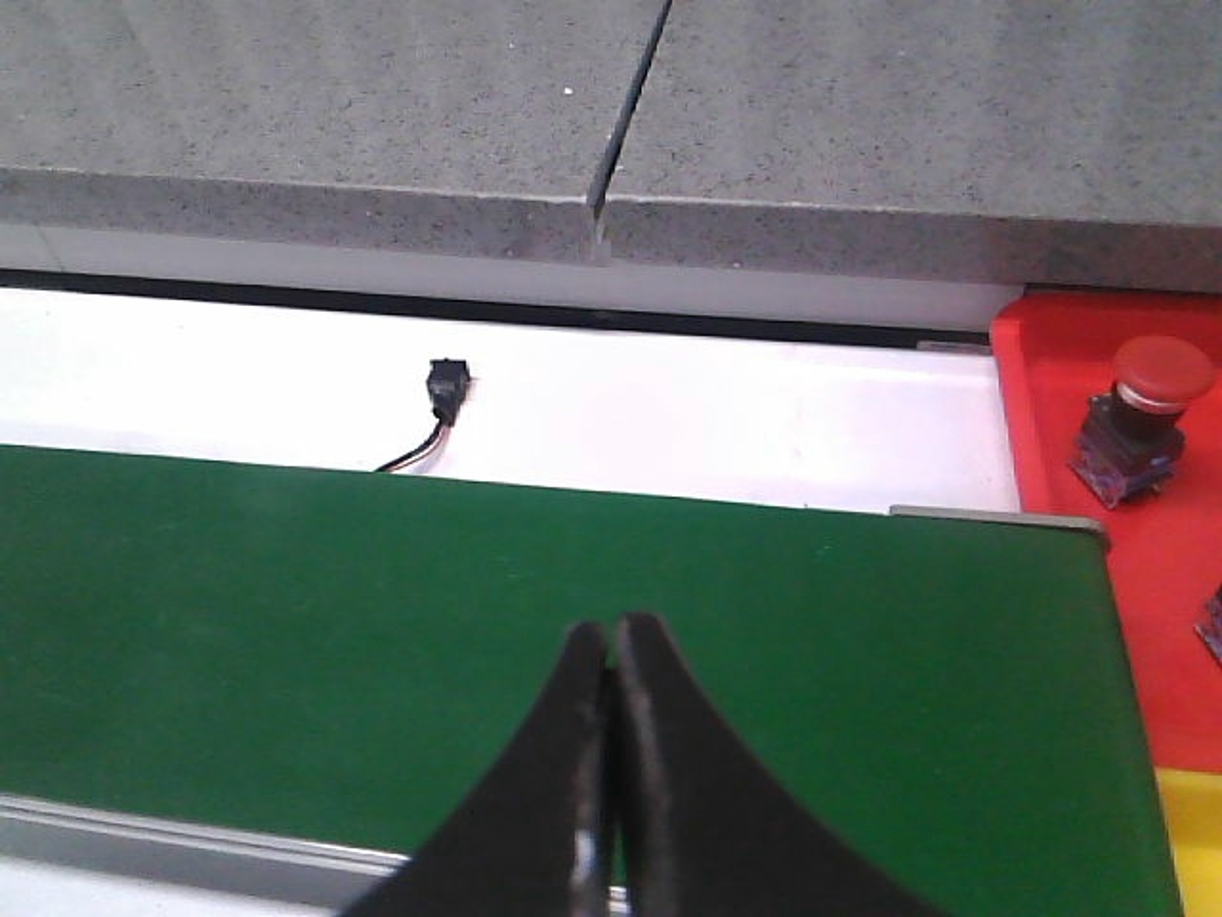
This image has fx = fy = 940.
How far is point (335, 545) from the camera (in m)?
0.37
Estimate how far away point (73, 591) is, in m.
0.36
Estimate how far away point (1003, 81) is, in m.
0.53
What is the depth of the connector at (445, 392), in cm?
52.4
